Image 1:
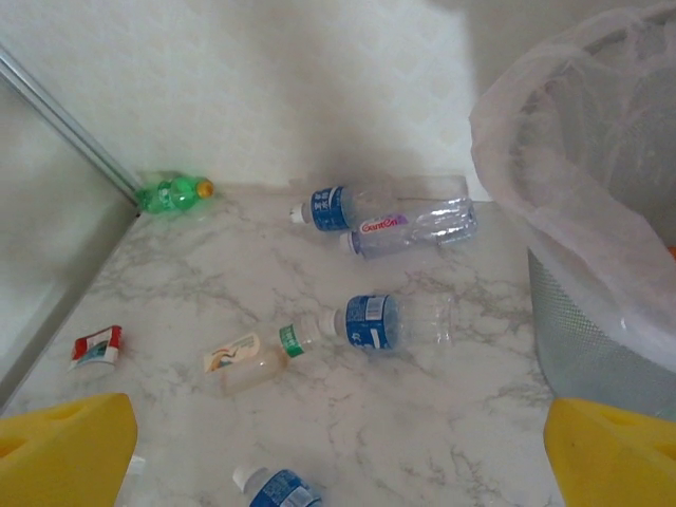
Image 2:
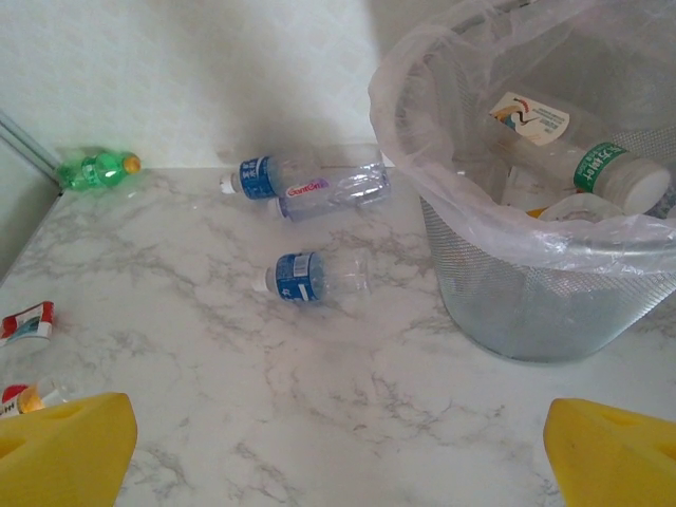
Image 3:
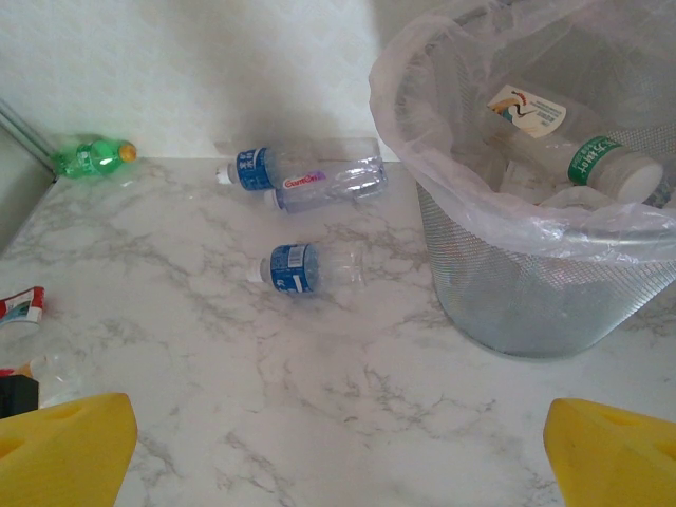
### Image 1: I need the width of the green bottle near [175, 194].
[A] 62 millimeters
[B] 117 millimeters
A

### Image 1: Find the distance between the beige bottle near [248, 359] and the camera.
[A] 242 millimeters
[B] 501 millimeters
B

